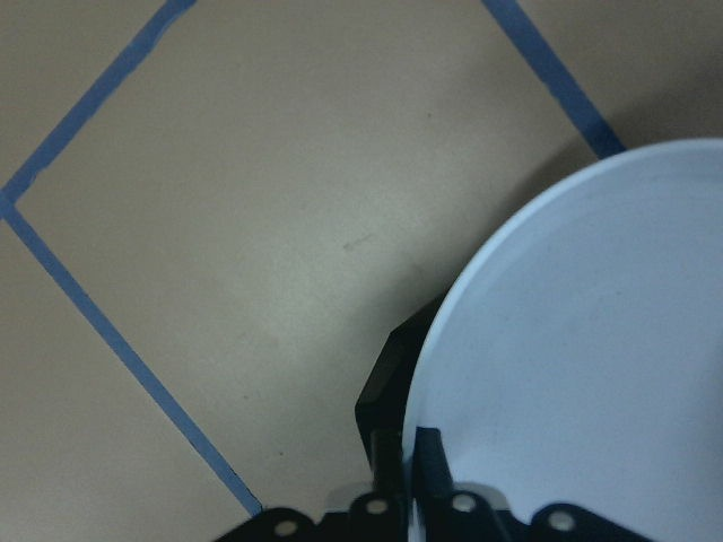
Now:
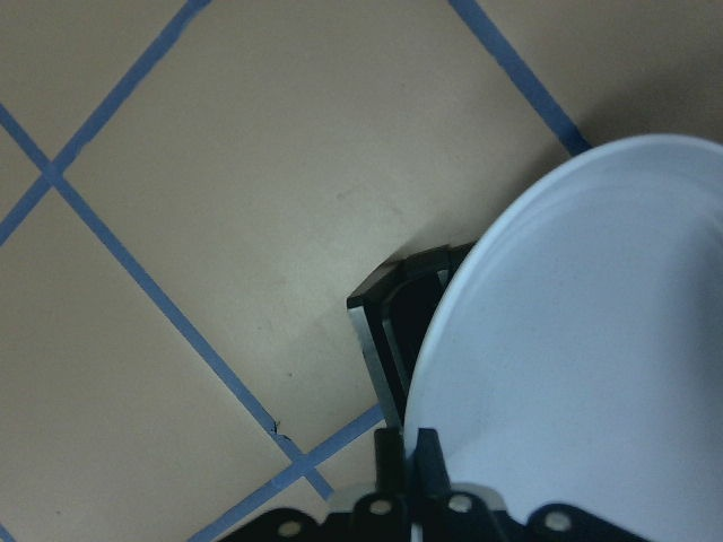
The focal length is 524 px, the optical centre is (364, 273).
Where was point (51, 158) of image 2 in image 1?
[2, 184]
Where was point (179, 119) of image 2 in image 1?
[153, 145]
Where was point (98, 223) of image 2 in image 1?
[56, 263]
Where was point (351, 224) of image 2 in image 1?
[360, 280]
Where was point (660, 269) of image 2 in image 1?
out of view
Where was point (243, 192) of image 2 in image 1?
[229, 236]
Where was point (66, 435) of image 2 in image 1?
[18, 503]
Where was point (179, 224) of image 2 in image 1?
[151, 270]
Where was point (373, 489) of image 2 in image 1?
on the gripper
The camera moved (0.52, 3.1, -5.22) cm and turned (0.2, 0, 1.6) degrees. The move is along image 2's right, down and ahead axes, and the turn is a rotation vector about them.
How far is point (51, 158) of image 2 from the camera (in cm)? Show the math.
Same point in image 1: (2, 184)
Lens distortion: small
Without the rotation = (2, 184) rotated by (-0.2, 0, -1.6) degrees = (0, 196)
Disparity in x = 0 - 51 = -51 px
Pixels from centre = 0 - 364 = -364 px
Depth = (focal length * move right - pixels from centre * move ahead) / disparity = (524 * 0.52 - (-364) * (-5.22)) / (-51) = (272.48 - 1900.08) / (-51) = -1627.6 / (-51) = 31.9 cm
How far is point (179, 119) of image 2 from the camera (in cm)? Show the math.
Same point in image 1: (153, 145)
Lens distortion: small
Without the rotation = (153, 145) rotated by (-0.2, 0, -1.6) degrees = (150, 153)
Disparity in y = 153 - 119 = 34 px
Pixels from centre = 153 - 273 = -120 px
Depth = (focal length * move down - pixels from centre * move ahead) / disparity = (524 * 3.1 - (-120) * (-5.22)) / 34 = (1624.4 - 626.4) / 34 = 998 / 34 = 29.4 cm
